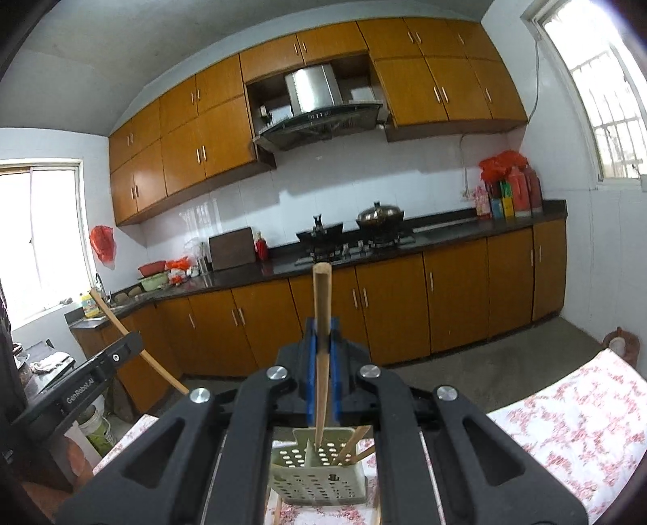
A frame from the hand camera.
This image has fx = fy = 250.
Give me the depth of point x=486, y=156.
about 158.6 cm
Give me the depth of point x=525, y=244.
about 116.1 cm
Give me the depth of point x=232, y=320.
about 151.2 cm
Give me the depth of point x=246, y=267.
about 184.4 cm
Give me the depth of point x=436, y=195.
about 172.5 cm
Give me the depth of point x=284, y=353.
about 9.4 cm
